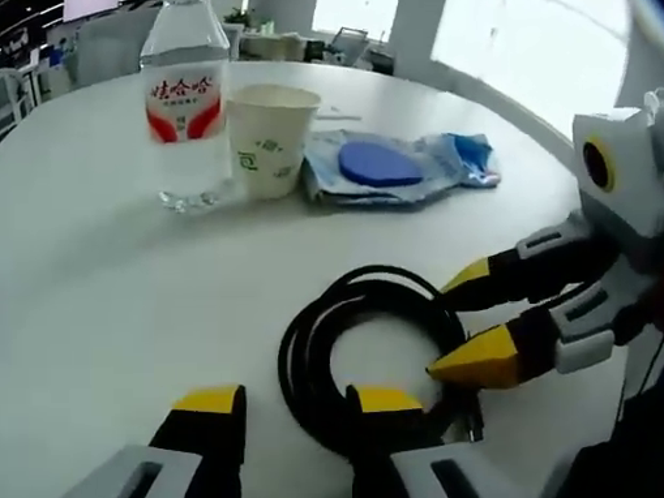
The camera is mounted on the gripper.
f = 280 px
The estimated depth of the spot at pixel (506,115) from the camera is 1.830 metres.
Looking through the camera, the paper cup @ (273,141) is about 0.184 metres away.
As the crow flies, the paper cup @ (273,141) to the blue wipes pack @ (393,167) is 0.146 metres.
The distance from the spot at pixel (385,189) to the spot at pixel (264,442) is 0.232 metres.
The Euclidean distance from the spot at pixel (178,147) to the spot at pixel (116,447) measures 0.189 metres.
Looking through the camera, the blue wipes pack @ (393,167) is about 0.283 metres away.
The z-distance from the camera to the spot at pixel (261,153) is 0.189 metres.
